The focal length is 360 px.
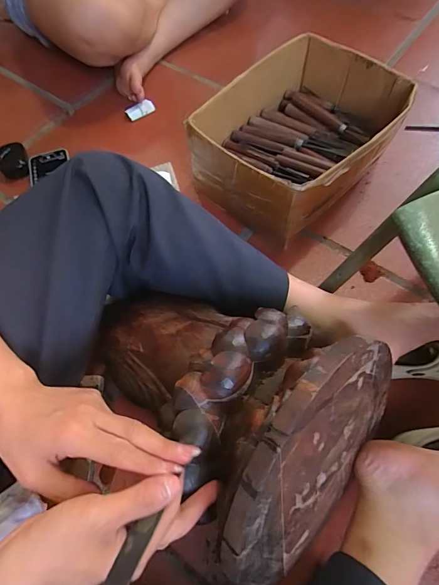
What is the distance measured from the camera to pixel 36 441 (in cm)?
26.7

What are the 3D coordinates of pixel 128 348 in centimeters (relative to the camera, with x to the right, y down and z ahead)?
(-10.8, 6.7, 42.2)

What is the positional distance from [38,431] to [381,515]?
327 millimetres

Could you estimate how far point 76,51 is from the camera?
0.701 meters

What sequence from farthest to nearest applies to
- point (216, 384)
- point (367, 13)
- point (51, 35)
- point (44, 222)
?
point (367, 13), point (51, 35), point (44, 222), point (216, 384)

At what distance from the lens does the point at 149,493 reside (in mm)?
247

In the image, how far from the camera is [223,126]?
62.5 cm

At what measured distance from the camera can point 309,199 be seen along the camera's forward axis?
20.02 inches

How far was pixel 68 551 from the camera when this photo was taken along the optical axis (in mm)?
221

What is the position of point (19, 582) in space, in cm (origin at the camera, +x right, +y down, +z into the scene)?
(-11.9, 17.4, 21.3)

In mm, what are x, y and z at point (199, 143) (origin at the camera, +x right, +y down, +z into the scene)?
(-32, -233, 553)

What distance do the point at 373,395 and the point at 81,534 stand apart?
289 mm

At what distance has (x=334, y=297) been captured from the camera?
0.444 metres

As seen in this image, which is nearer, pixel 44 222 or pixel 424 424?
pixel 44 222

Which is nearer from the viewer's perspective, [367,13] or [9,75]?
[9,75]

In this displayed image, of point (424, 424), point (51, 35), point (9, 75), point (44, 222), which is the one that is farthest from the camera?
point (9, 75)

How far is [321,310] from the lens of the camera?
1.421ft

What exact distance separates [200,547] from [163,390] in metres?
0.213

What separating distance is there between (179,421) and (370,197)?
0.562 metres

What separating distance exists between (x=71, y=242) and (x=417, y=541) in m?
0.460

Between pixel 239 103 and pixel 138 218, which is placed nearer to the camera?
pixel 138 218

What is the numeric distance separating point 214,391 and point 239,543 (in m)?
0.106

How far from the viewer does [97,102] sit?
799mm
